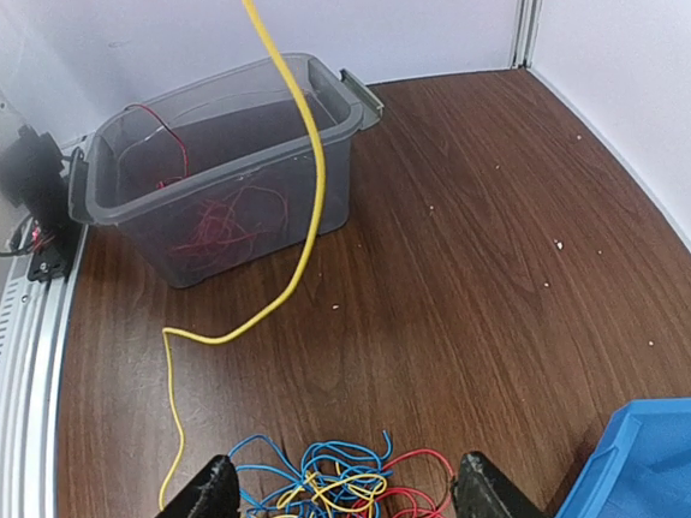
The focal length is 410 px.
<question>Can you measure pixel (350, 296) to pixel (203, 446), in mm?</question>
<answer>roughly 182 millimeters</answer>
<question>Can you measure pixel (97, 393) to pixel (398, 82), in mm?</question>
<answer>roughly 574 millimeters</answer>
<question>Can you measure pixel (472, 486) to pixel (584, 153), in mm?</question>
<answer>roughly 518 millimeters</answer>
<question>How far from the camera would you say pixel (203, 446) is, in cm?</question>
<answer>roughly 28.9 centimeters</answer>
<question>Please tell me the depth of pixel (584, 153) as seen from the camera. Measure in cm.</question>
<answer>roughly 46.6 centimeters</answer>
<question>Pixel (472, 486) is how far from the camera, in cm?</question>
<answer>roughly 8.2 centimeters</answer>
